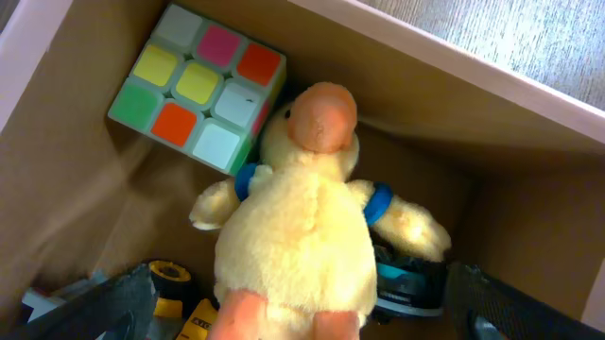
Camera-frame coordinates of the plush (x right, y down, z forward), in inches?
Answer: (-0.1, 1.2, 3.9)
